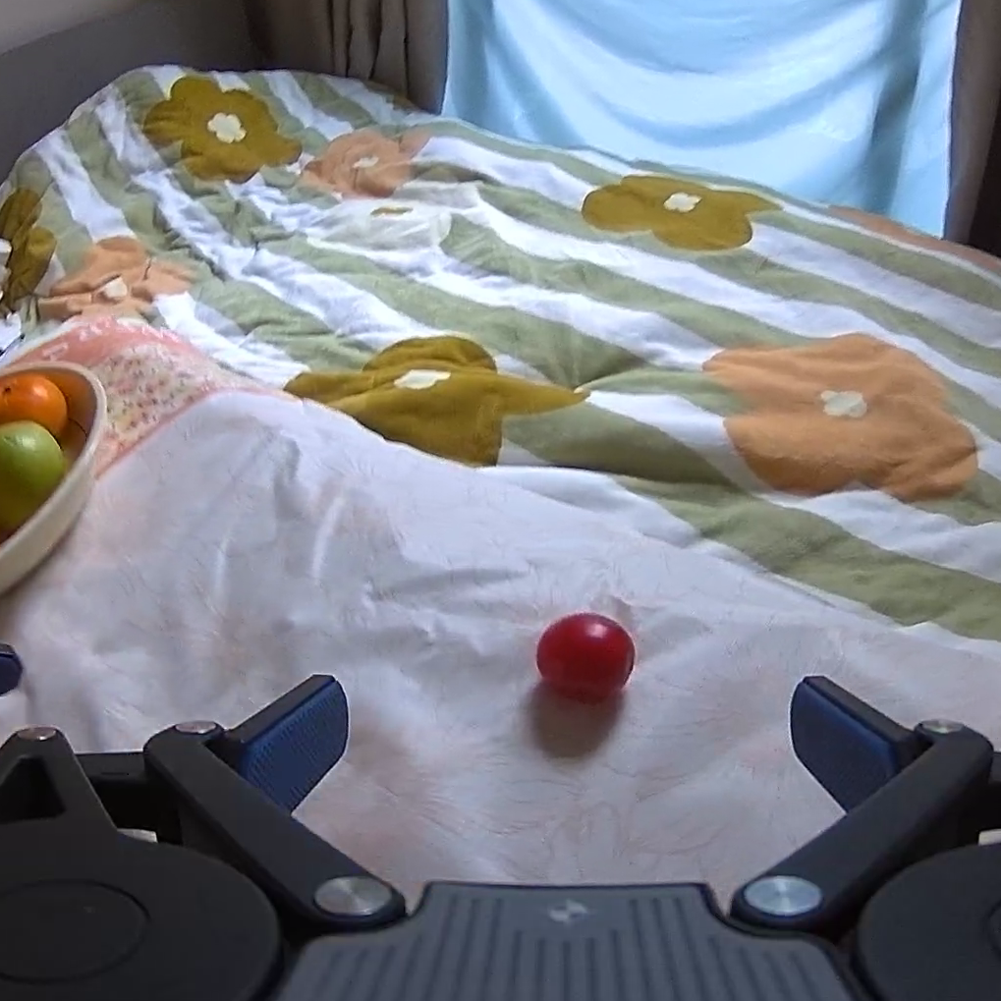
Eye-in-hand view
### How wide is the small red tomato, for grasping purposes, in m? Leave out the unit.
0.03

### I want the one farther from the camera, the small red tomato or the pale blue cloth.
pale blue cloth

### Farther one, the cream fruit bowl or the bed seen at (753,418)?
bed

